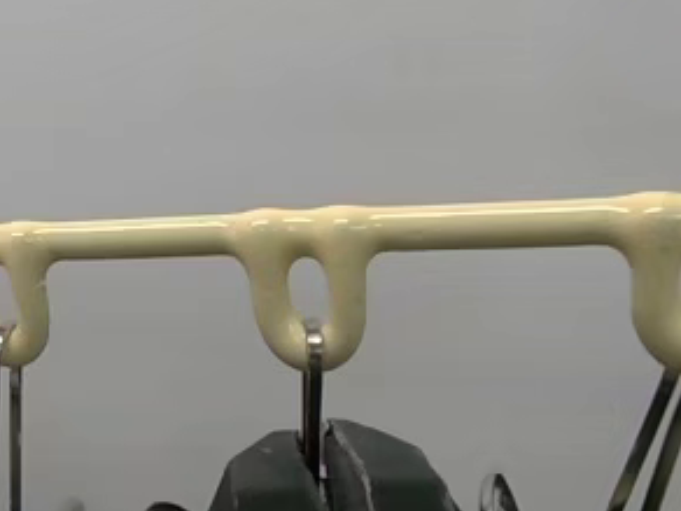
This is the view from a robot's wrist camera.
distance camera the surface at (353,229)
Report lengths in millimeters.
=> Looks like 123 mm.
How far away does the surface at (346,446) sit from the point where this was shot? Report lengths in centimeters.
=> I'd estimate 9.2 cm.
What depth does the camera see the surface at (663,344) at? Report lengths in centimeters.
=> Approximately 11.5 cm.
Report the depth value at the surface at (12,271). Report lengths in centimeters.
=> 14.1 cm.
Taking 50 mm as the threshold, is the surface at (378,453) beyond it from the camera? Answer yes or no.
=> yes
